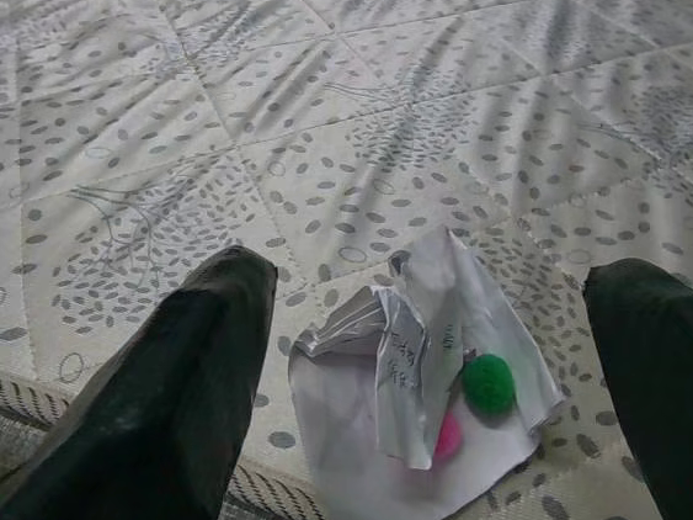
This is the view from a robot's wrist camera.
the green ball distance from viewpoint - 16.8 cm
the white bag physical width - 8.2 cm
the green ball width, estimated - 1.7 cm
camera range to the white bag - 16.0 cm
